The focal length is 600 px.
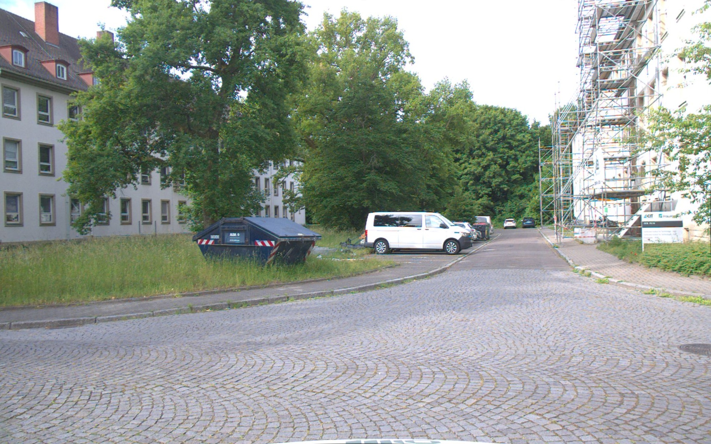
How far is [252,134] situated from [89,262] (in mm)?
16301

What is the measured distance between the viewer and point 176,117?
3325 cm

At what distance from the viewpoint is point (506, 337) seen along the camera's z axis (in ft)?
25.2

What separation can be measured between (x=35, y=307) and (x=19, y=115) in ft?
113

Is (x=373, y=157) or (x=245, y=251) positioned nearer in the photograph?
(x=245, y=251)

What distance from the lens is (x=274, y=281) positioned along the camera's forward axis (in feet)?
49.8

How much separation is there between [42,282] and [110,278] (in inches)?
56.7

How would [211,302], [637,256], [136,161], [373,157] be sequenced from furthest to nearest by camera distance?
1. [373,157]
2. [136,161]
3. [637,256]
4. [211,302]

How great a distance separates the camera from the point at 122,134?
32.2 metres

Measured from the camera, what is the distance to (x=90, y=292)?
13457 mm

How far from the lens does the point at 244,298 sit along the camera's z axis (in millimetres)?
12981

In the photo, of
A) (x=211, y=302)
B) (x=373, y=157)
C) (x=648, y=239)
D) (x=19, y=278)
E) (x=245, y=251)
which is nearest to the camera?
(x=211, y=302)

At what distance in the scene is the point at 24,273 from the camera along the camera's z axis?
1424 centimetres

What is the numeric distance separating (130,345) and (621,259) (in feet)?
54.6

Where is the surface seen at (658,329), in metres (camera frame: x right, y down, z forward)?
(4.07, 1.44, 8.17)

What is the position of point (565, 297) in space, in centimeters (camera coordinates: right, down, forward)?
(395, 146, 1157)

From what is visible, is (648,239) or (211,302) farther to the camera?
(648,239)

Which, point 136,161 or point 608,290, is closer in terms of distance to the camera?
point 608,290

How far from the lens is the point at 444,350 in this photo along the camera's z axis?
6.89 metres

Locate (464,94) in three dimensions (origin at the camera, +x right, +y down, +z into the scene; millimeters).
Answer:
(9796, -11153, 56500)

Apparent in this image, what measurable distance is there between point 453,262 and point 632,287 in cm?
948

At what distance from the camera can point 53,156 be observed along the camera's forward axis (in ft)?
145

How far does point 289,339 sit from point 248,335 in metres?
0.73
